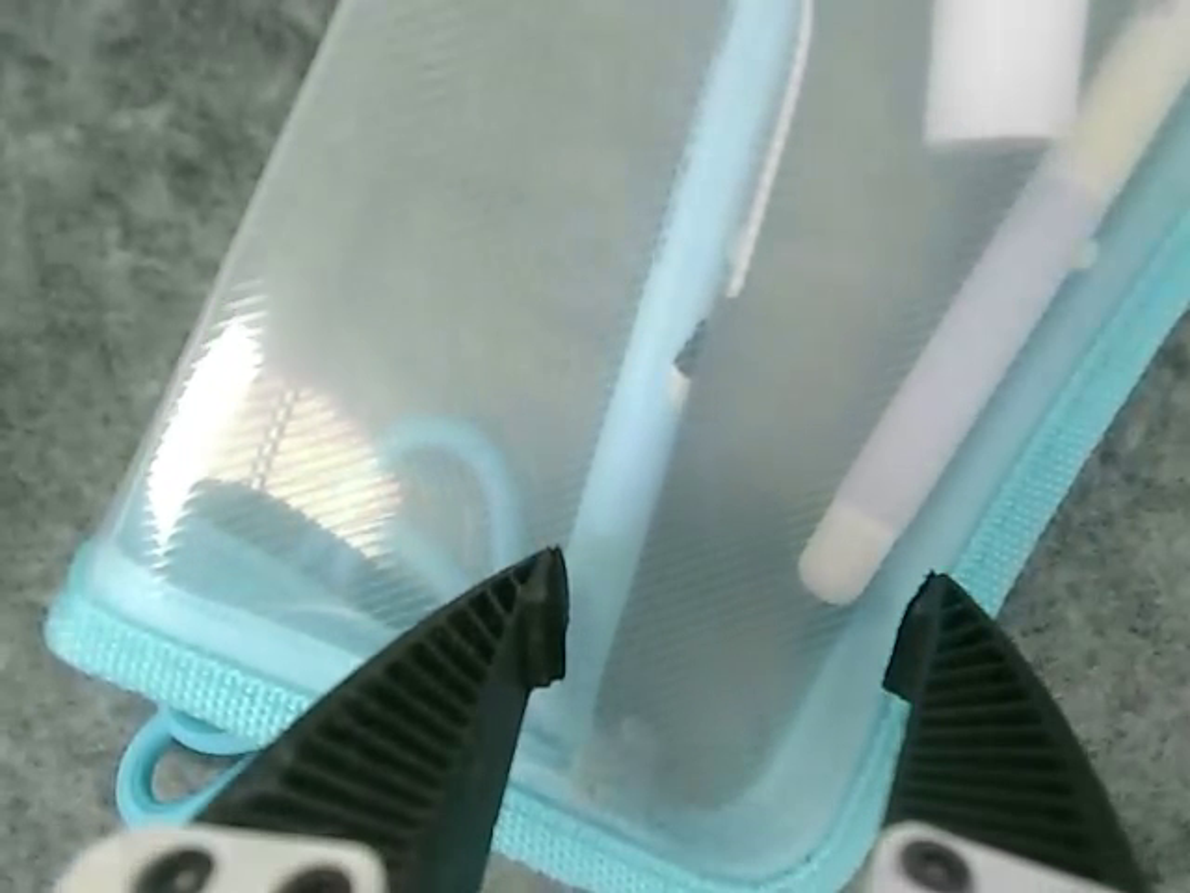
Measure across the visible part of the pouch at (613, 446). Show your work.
Real size ≈ 15.8 cm
Endpoints: (140, 446), (1092, 446)
Size in the image = 1092 − 140 = 952 px
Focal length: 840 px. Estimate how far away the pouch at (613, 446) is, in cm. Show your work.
Distance = focal length × real size / size in the image = 840 × 15.8 / 952 = 13.9 cm
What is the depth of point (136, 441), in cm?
13.5
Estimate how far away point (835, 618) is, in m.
0.148
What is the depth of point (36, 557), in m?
0.138
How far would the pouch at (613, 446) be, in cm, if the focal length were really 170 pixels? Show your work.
Distance = focal length × real size / size in the image = 170 × 15.8 / 952 = 2.8 cm
